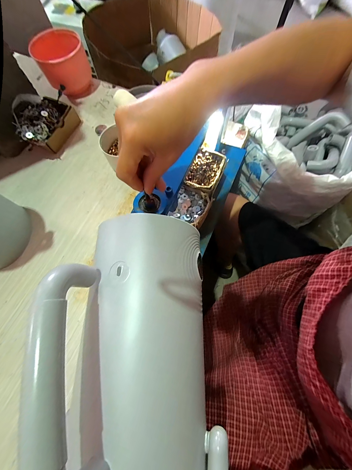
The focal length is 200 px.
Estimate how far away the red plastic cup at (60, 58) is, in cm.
61.4
